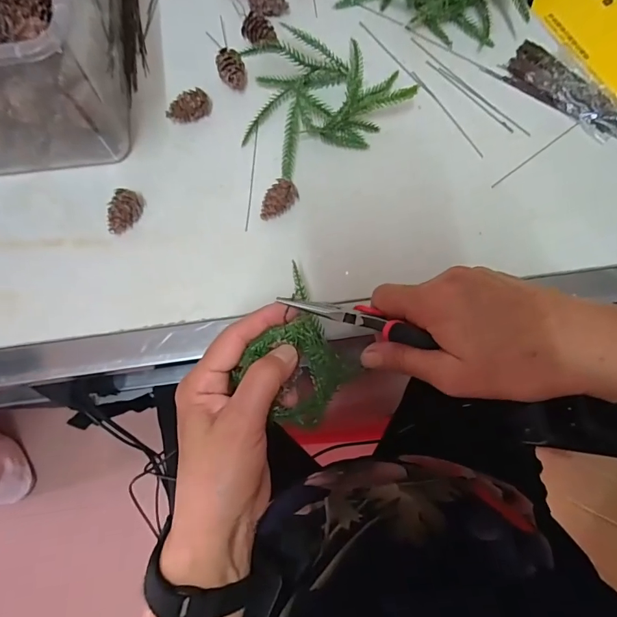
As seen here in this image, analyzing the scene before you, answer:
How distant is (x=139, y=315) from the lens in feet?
1.133

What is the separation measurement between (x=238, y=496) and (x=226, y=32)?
14.94 inches

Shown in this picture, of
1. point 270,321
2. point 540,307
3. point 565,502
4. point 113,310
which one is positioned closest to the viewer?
point 540,307

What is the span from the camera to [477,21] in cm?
38.7

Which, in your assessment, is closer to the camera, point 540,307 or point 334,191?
point 540,307

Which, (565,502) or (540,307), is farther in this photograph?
(565,502)

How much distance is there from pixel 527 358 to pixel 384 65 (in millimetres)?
303

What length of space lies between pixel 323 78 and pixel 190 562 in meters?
0.372

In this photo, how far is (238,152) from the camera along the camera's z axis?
0.369 metres

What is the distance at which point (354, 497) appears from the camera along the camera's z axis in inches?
13.51

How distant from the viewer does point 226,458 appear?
0.228 metres

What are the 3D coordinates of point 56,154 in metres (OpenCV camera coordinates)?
(-0.202, -0.123, 0.345)

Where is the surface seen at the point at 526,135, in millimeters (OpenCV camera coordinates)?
(188, -149, 372)

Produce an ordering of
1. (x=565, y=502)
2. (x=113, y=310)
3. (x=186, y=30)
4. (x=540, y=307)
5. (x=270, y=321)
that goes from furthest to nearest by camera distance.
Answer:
(x=565, y=502) > (x=186, y=30) > (x=113, y=310) > (x=270, y=321) > (x=540, y=307)

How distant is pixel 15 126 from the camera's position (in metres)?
0.301

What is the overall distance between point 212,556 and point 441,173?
32.4 centimetres

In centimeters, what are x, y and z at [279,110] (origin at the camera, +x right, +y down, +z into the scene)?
(-2.5, -16.9, 36.8)

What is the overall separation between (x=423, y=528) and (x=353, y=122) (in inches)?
12.78

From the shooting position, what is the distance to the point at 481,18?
385mm

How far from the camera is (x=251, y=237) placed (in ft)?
1.167

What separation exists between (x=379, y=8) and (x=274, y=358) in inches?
13.73

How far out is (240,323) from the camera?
0.262 metres
